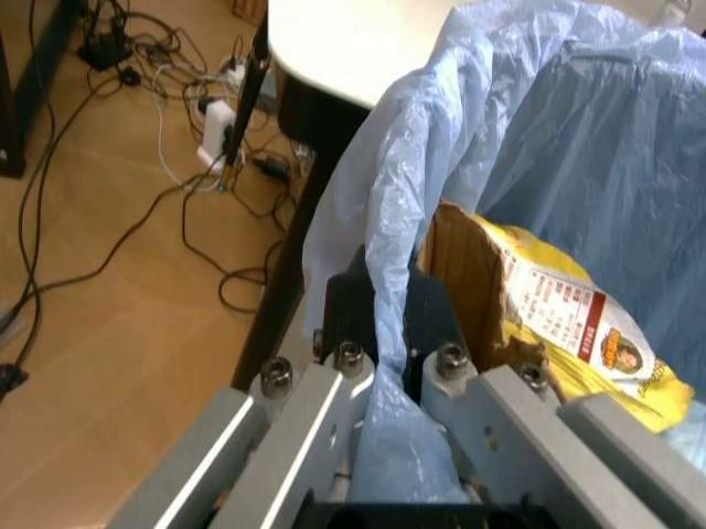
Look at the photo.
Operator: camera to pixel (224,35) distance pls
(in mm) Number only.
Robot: 1756
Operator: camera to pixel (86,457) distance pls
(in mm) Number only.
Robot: 728
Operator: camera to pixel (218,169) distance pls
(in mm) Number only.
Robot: 1253
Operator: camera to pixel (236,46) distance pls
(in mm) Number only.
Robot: 1757
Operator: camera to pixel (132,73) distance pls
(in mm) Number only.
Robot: 1319
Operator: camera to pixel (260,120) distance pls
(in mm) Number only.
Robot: 1538
